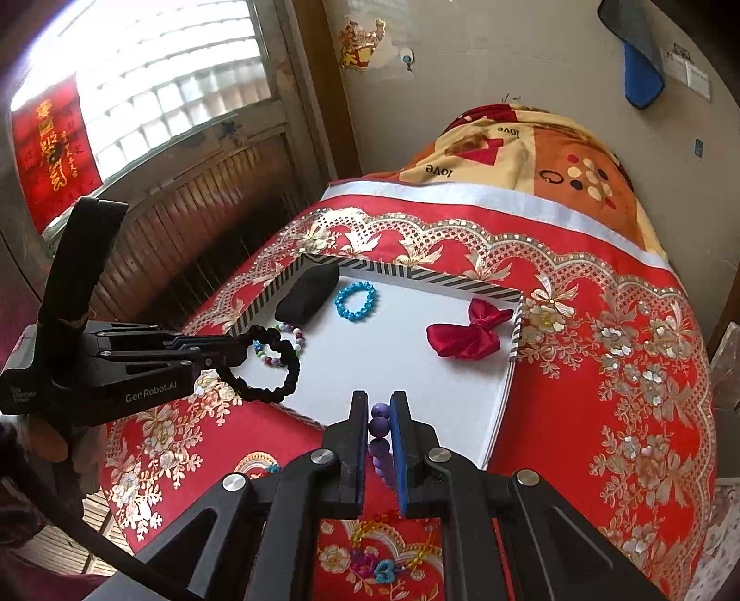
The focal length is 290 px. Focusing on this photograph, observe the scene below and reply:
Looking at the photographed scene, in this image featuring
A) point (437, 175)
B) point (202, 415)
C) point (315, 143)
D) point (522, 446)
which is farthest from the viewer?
point (315, 143)

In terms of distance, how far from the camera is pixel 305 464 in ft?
0.242

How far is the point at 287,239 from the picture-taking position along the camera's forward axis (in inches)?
21.23

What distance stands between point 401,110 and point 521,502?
0.865m

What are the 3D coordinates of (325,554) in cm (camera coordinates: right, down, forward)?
(-4.0, 19.4, 18.7)

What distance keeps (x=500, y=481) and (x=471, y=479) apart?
0.42 inches

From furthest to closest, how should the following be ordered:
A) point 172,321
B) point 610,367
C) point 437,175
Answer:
1. point 172,321
2. point 437,175
3. point 610,367

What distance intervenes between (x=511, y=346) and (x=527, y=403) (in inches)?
2.78

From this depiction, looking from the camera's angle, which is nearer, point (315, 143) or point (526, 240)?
point (526, 240)

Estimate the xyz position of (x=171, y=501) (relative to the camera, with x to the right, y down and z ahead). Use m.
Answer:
(-0.233, 0.202, 0.223)

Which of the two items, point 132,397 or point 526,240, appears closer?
point 132,397

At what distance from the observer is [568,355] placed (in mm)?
274

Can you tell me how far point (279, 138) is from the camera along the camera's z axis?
58.9 cm

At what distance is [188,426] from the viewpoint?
0.958ft

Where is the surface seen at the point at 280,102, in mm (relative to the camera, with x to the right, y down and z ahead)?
(-235, -580, 537)

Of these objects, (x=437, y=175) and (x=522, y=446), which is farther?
(x=437, y=175)

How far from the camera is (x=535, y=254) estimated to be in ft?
1.183

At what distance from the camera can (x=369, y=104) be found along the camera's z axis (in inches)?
25.51

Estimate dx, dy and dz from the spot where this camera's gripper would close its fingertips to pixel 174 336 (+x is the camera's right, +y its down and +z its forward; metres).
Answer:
(-0.145, -0.030, 0.043)

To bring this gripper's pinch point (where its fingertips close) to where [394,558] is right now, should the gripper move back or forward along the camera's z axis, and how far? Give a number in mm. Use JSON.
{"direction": "forward", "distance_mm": 49}

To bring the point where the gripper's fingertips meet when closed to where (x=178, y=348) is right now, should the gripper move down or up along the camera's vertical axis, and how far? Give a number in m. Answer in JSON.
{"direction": "up", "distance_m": 0.023}

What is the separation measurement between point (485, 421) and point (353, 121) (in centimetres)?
88.3

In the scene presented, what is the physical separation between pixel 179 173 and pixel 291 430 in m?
0.534

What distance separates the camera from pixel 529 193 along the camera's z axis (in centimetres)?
38.2

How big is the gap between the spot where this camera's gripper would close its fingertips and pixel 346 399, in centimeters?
16.6

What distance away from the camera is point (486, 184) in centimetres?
41.6

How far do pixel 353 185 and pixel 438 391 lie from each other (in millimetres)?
451
